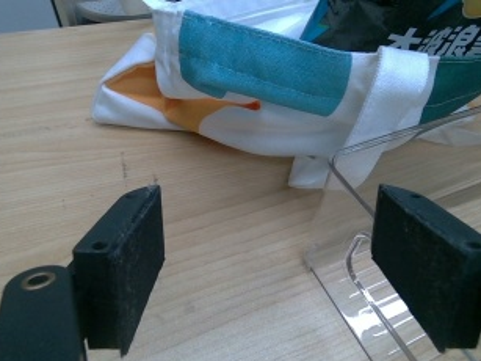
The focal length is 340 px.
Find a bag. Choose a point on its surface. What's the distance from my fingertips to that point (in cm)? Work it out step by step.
Where the fingertips would meet: at (262, 211), depth ≈ 11.4 cm
Bag: at (223, 79), depth ≈ 18.1 cm
Forward = object depth - fingertip depth = 18.1 - 11.4 = 6.7 cm
Right of the fingertips ≈ -1.5 cm
Down from the fingertips ≈ -6.6 cm
Total distance = √(forward² + right² + down²) = √(6.7² + (-1.5)² + (-6.6)²) = 9.5 cm
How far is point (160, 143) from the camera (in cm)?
28.0
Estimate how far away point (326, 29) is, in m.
0.23
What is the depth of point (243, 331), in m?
0.18
